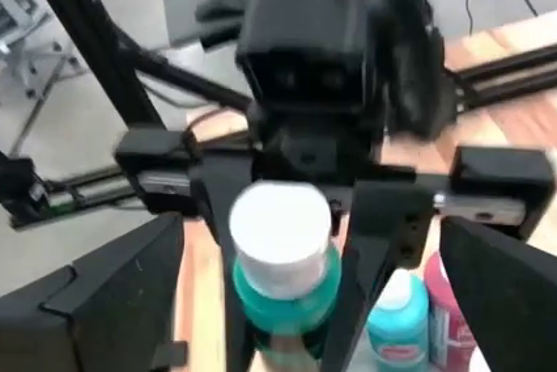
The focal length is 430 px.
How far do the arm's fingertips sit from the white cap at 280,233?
0.009 m.
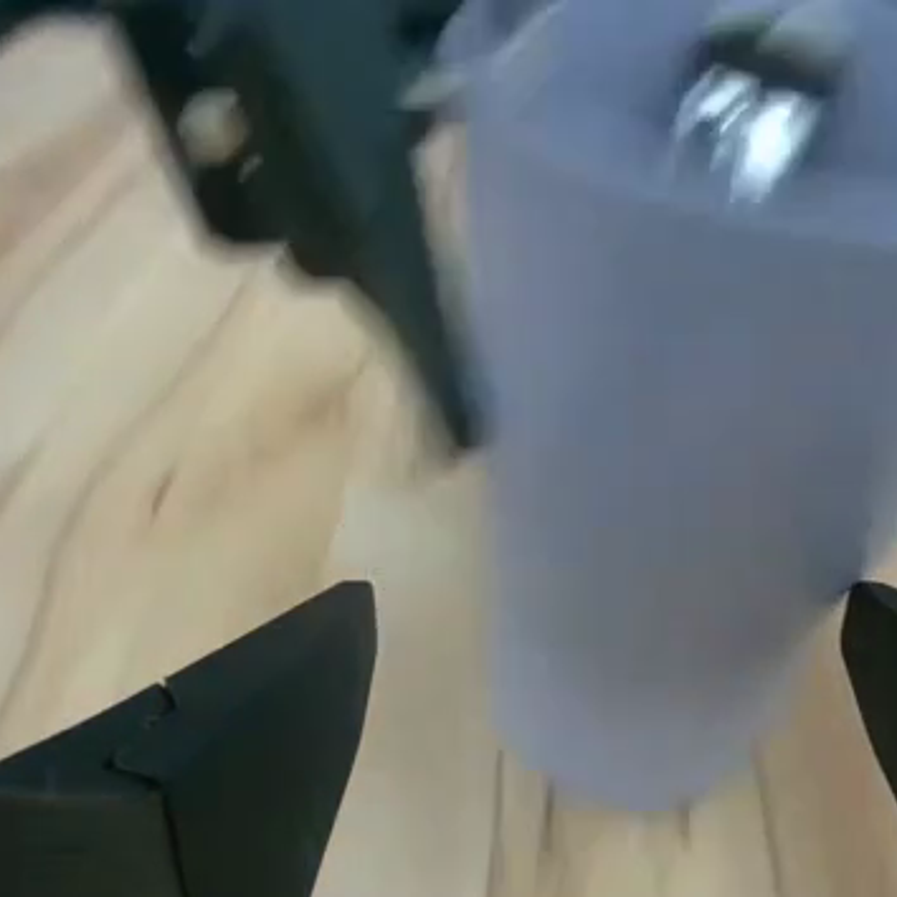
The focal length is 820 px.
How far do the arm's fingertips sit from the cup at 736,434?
0.032 m.
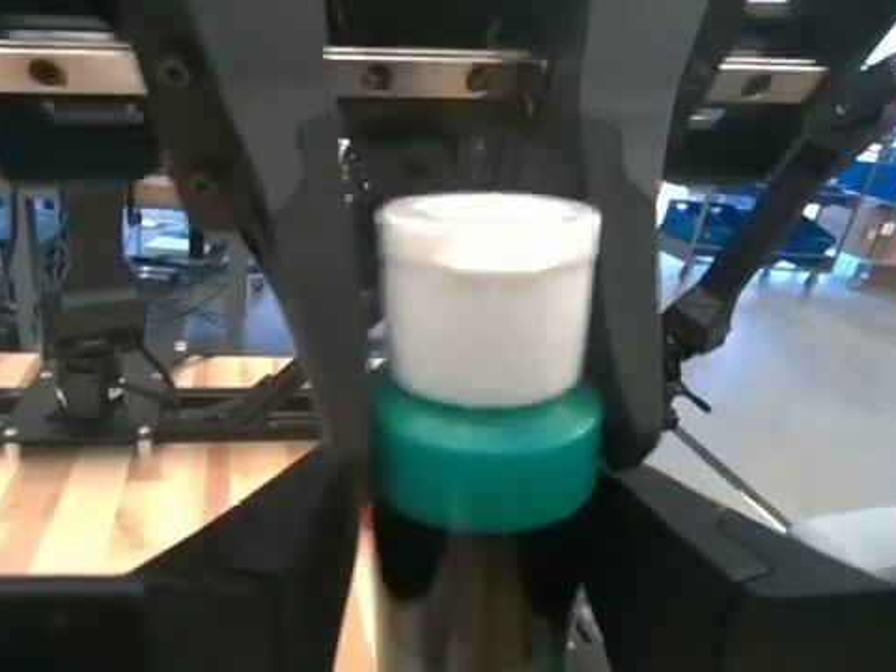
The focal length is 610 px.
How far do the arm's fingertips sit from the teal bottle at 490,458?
0.035 m.
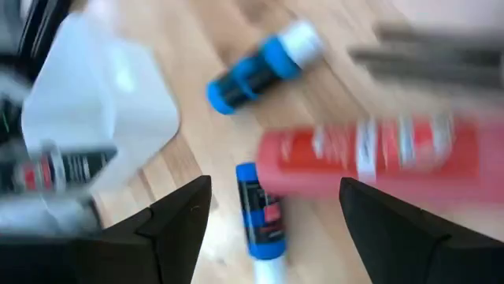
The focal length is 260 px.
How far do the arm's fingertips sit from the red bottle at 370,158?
0.060 m.
